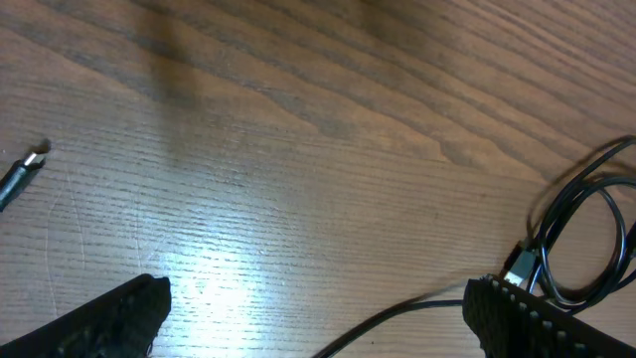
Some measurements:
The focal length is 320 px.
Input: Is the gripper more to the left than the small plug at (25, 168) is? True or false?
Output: False.
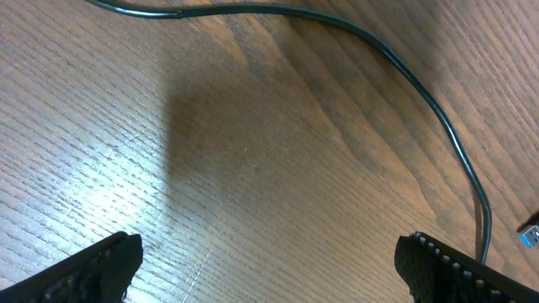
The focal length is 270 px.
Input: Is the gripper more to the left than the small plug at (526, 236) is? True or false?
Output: True.
